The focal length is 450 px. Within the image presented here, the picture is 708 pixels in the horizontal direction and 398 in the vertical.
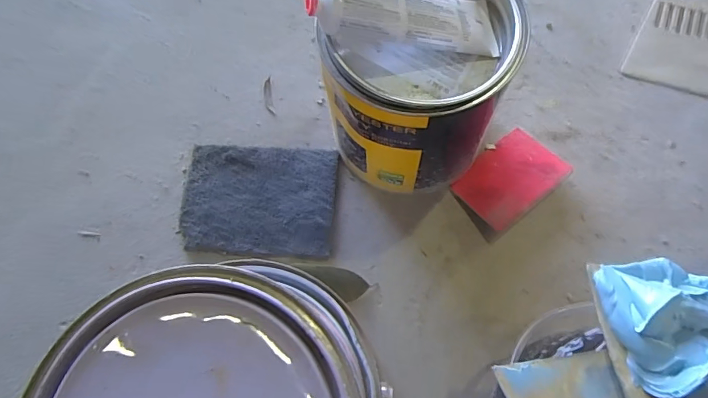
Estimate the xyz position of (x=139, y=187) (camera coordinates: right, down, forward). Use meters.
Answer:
(-0.219, -0.011, 0.466)

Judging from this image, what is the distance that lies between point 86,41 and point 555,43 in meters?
0.531

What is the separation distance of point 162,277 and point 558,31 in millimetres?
488

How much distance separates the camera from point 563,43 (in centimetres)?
49.6

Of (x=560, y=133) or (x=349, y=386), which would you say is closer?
(x=349, y=386)

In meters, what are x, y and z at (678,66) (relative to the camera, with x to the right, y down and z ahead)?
(0.346, -0.141, 0.484)

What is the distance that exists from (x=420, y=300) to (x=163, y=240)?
0.255 metres

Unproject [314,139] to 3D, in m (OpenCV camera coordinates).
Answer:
(-0.041, -0.062, 0.473)

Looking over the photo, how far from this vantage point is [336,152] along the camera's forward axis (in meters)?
0.463

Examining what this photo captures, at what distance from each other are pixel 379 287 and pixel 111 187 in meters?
0.291

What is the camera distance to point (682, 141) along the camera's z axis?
456 mm

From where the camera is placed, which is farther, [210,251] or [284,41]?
[284,41]

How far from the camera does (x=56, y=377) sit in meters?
0.181

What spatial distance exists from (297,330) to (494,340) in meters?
0.273

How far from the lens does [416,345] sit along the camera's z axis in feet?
1.324

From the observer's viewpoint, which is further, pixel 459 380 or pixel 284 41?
pixel 284 41

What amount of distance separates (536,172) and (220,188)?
1.011 feet

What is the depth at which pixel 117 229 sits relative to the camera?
45.2cm

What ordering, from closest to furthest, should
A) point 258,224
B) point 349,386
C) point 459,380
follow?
1. point 349,386
2. point 459,380
3. point 258,224

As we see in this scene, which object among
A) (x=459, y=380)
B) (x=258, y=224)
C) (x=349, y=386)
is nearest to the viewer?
(x=349, y=386)

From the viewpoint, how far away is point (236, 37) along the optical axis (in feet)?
1.716

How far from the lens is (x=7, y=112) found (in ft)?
1.623

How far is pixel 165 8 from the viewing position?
0.540m
